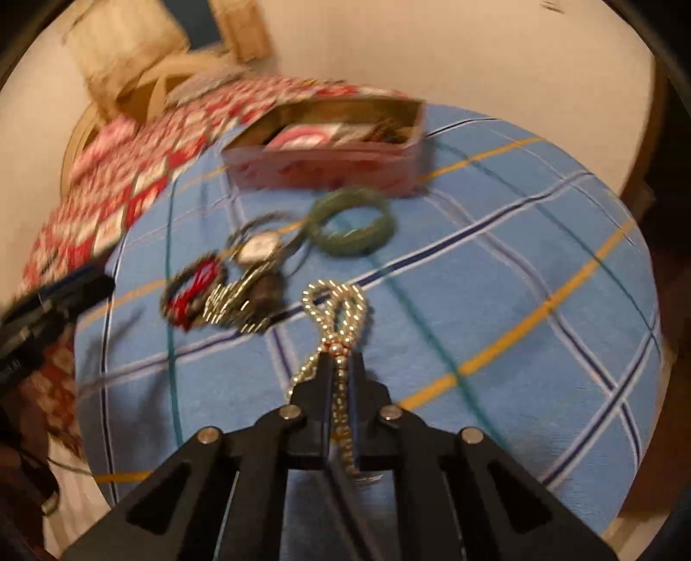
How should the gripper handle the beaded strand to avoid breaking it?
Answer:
Grip gently, without pulling hard
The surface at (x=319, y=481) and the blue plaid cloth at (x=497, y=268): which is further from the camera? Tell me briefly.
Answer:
The blue plaid cloth at (x=497, y=268) is the farther one.
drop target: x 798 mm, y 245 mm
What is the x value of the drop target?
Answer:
798 mm
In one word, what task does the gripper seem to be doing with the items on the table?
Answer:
Tidying
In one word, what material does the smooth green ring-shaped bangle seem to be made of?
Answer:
Jade
